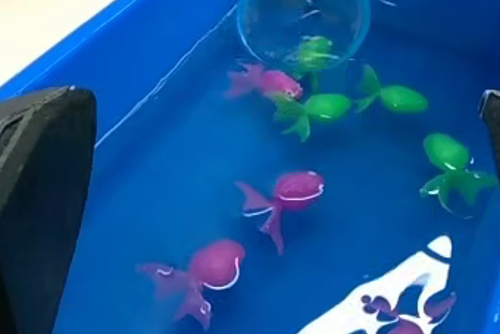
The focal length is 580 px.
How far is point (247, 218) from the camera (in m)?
0.25
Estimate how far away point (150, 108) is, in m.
0.29
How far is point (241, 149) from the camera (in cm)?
28.1
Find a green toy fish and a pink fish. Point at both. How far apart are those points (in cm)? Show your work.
Green toy fish: pixel (449, 155), depth ≈ 26.1 cm
Pink fish: pixel (299, 190), depth ≈ 24.9 cm
Offset across the image ≈ 7.1 cm
Depth offset = 26.1 - 24.9 = 1.2 cm
Distance = √(offset across the image² + depth offset²) = √(7.1² + 1.2²) = 7.2 cm
